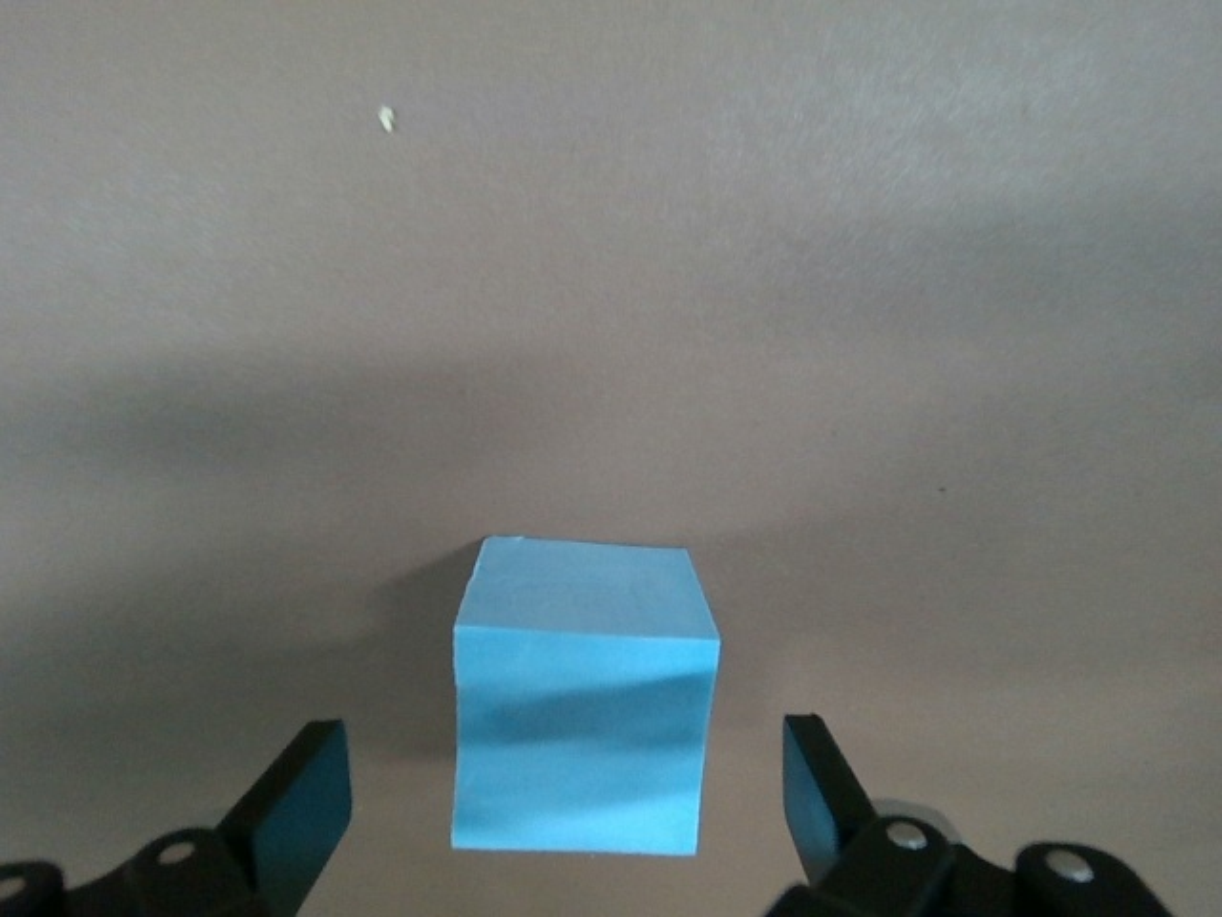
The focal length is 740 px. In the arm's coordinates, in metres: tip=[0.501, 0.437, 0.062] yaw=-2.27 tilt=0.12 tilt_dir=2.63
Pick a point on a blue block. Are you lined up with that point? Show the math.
Blue block: at (583, 696)
Where the gripper would land: (567, 727)
Gap right in the picture ≈ 0.003 m
Gap up in the picture ≈ 0.007 m
Picture right, in the arm's axes = (cos(yaw), sin(yaw)) = (cos(-2.27), sin(-2.27)) = (-0.644, -0.765)
Picture up, in the arm's axes = (-sin(yaw), cos(yaw)) = (0.765, -0.644)
Move = gap right * picture right + gap up * picture up = 0.003 * (-0.644, -0.765) + 0.007 * (0.765, -0.644) = (0.003, -0.007) m
New position = tip + move = (0.501, 0.437) + (0.003, -0.007) = (0.504, 0.430) m
Distance to move = sqrt(0.003^2 + (-0.007)^2) = 0.008 m
Lined up (within 0.02 m)? 0.008 < 0.02, so yes
